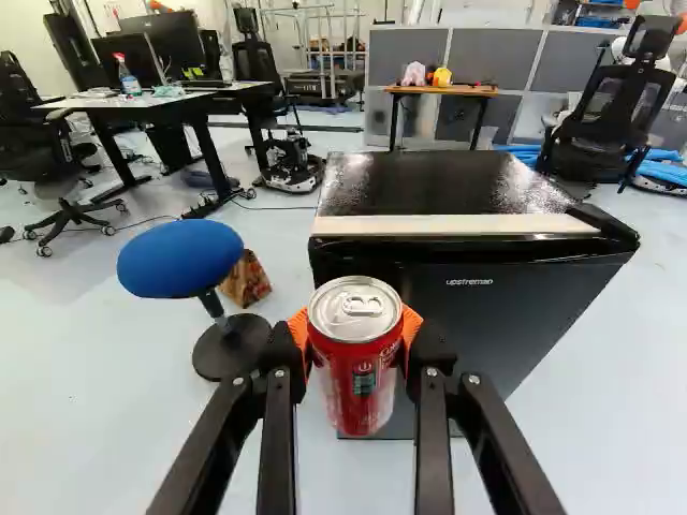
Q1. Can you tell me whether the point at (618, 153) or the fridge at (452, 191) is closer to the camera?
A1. the fridge at (452, 191)

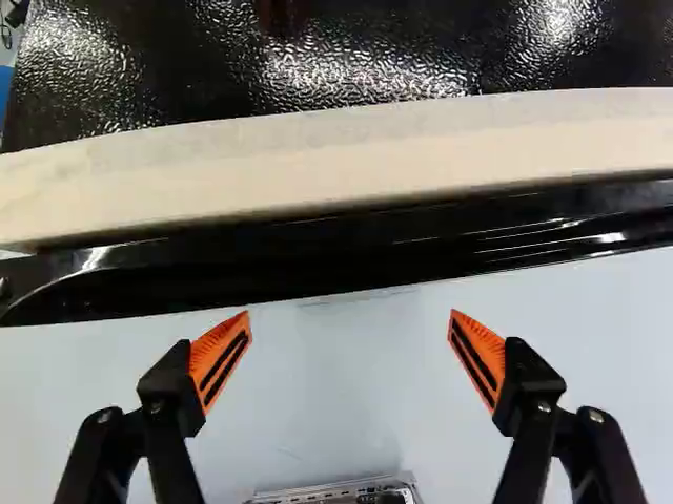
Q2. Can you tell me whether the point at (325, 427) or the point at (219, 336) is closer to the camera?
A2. the point at (219, 336)

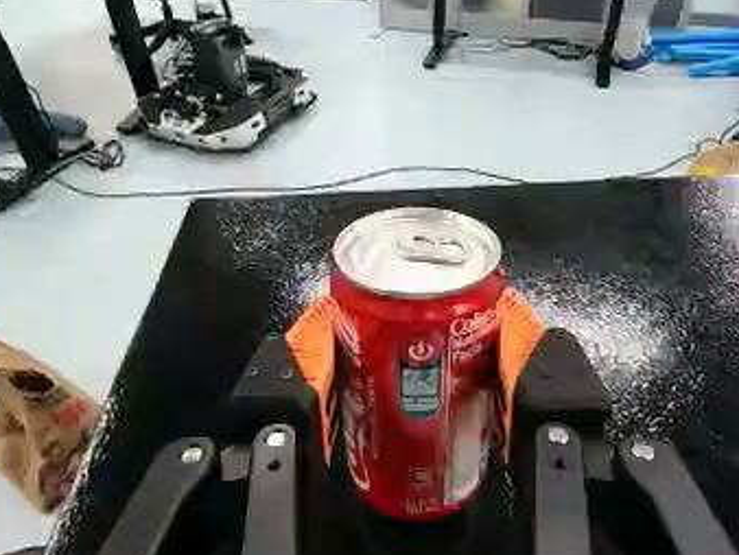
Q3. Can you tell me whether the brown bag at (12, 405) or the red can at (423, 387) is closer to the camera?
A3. the red can

